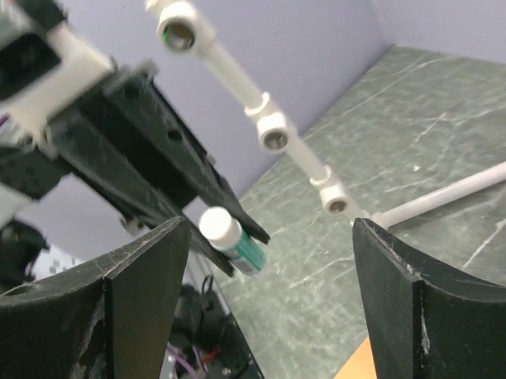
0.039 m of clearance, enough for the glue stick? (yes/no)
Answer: yes
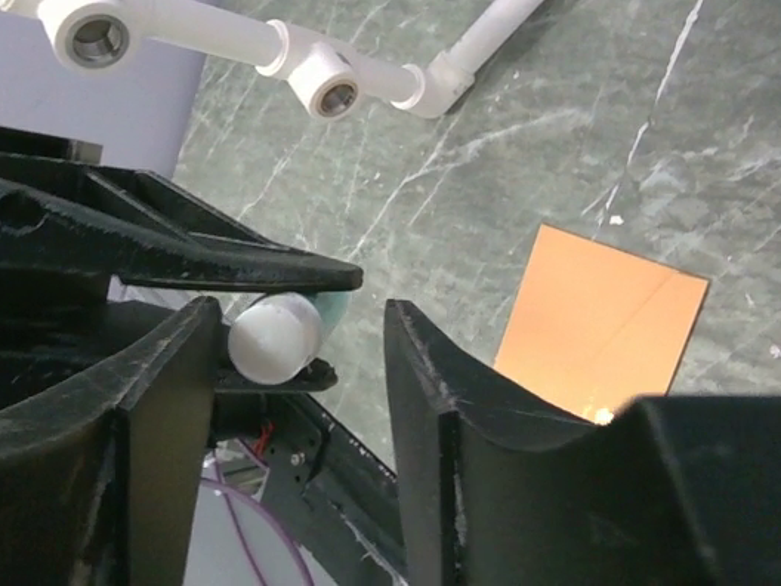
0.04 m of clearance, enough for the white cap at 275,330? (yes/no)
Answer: yes
